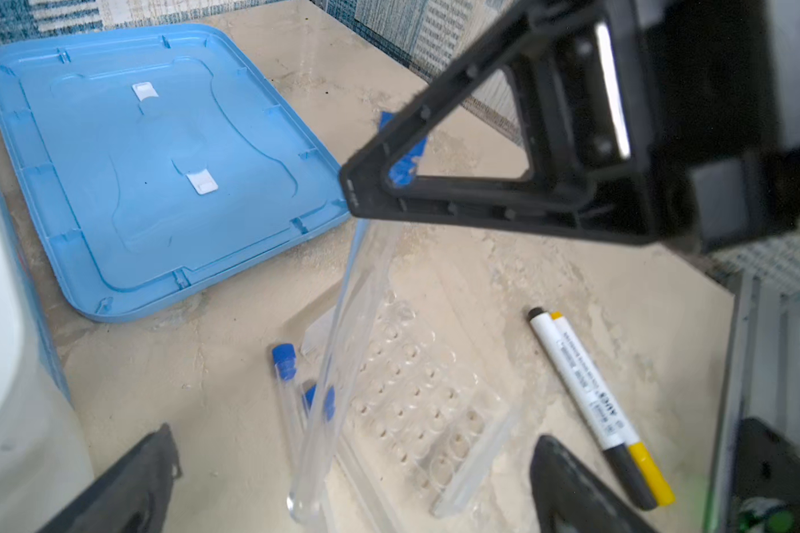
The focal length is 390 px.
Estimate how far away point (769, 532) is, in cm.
25.0
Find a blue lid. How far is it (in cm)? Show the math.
Pixel: (177, 174)
Edge pixels: (26, 200), (280, 95)
Apparent size = √((280 − 26)² + (200 − 95)²) = 275 px
Real size ≈ 25.3 cm
Depth = focal length × real size / apparent size = 390 × 25.3 / 275 = 35.9 cm
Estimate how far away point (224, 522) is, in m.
0.215
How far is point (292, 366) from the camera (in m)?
0.266
